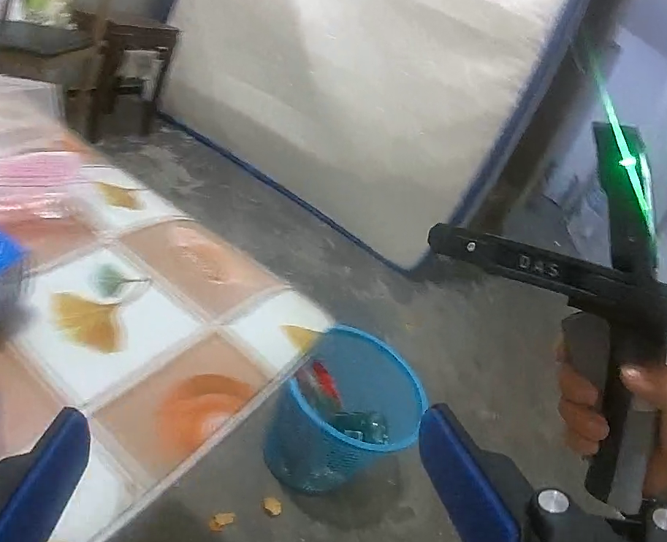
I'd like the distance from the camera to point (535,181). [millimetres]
Estimated at 2407 mm.
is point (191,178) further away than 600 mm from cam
Yes.
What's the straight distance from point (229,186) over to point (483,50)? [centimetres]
Around 99.1 cm.
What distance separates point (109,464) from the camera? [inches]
About 6.3 in.
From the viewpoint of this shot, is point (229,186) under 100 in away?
Yes.
